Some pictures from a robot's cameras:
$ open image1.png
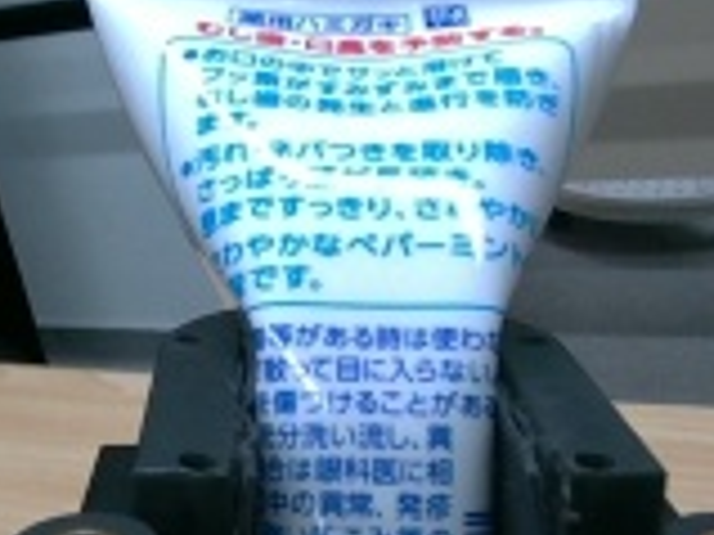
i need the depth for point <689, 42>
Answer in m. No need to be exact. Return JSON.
{"value_m": 1.3}
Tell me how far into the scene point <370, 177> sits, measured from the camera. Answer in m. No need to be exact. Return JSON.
{"value_m": 0.1}
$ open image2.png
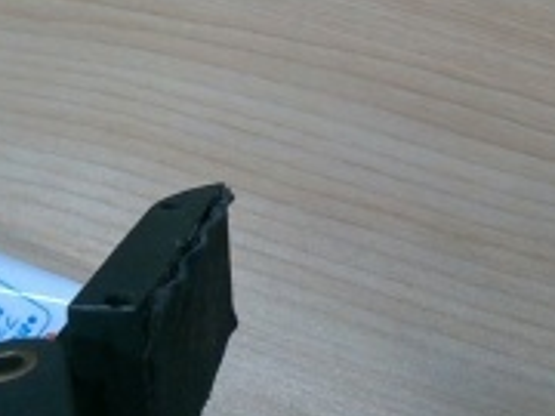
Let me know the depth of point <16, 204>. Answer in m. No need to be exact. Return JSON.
{"value_m": 0.2}
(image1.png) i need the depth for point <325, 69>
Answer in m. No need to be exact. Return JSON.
{"value_m": 0.1}
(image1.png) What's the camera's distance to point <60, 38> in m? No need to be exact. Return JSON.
{"value_m": 1.5}
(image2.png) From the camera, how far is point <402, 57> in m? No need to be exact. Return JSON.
{"value_m": 0.2}
